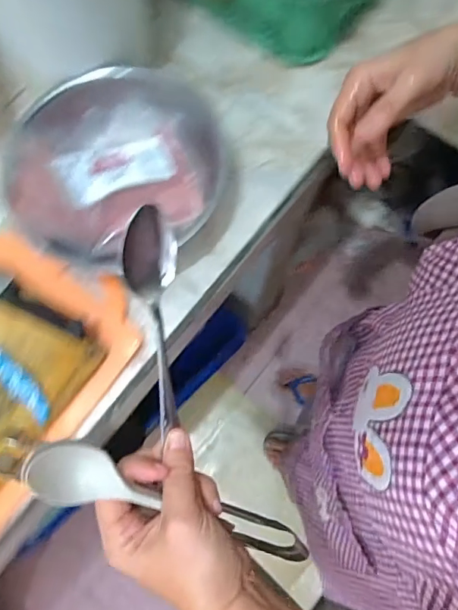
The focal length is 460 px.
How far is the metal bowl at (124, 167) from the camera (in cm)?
54.8
